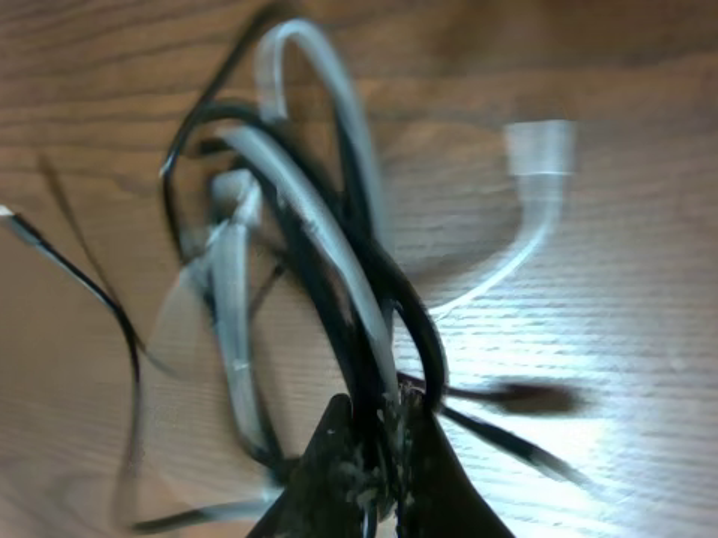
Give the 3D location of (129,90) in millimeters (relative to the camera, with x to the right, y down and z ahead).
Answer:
(-104, -81, 220)

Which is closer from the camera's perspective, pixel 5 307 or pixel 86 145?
pixel 86 145

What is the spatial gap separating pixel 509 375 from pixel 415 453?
0.127 m

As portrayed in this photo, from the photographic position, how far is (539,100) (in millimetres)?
156

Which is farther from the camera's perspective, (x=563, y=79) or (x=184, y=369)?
(x=184, y=369)

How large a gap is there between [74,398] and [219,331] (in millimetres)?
148

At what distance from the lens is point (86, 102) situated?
0.763 feet

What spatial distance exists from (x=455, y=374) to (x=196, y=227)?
13.6 cm

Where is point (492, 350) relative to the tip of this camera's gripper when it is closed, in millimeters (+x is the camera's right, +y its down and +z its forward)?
(51, -2, 95)

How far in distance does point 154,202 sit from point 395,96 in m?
0.131

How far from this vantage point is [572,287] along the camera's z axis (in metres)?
0.170

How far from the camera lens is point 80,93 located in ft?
0.763

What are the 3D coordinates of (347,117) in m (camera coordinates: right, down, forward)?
(-0.004, -0.057, 0.183)

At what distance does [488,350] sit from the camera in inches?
7.52

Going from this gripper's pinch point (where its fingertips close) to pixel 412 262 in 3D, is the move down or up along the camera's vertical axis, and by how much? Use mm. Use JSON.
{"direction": "up", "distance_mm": 37}

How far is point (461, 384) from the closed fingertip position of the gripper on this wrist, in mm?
114

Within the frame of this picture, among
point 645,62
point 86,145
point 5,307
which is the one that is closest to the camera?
point 645,62

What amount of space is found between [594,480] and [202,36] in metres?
0.238

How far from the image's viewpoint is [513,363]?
18.8cm

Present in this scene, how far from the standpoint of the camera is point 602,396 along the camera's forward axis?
7.03 inches

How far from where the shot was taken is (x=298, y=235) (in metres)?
0.208

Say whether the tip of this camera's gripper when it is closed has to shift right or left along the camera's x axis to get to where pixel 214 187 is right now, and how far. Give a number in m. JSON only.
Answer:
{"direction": "left", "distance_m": 0.066}

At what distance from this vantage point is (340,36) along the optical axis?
6.87 inches

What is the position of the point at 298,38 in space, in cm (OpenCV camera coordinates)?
(-2.3, -8.7, 18.1)

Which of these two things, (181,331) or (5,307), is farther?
(5,307)

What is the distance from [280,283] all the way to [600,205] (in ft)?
0.440

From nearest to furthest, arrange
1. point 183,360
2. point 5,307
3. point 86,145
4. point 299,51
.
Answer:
point 299,51
point 86,145
point 183,360
point 5,307
